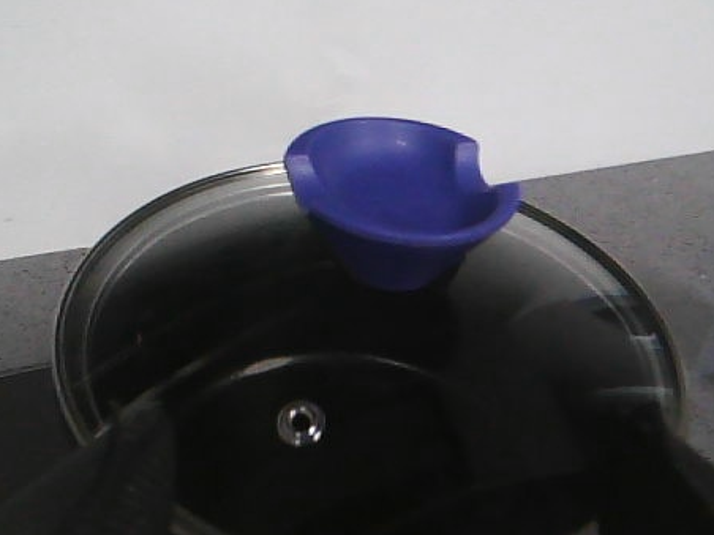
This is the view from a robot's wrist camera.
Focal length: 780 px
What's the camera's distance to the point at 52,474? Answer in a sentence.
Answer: From the viewpoint of this photo, the point at 52,474 is 3.5 in away.
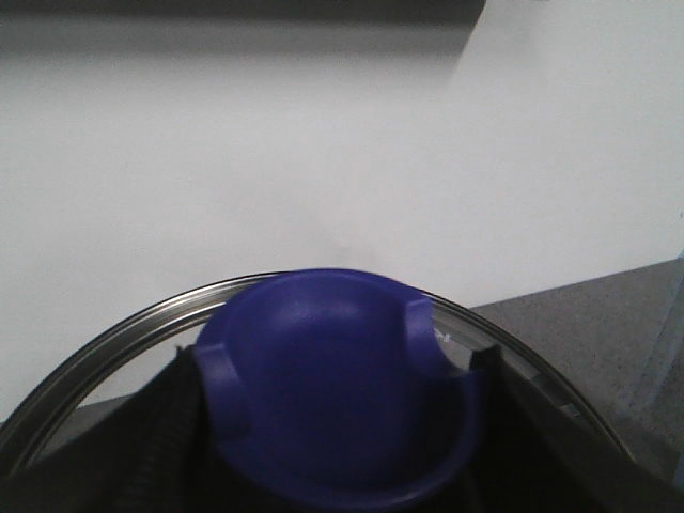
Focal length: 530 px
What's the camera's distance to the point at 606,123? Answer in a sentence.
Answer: From the viewpoint of this photo, the point at 606,123 is 19.9 in away.
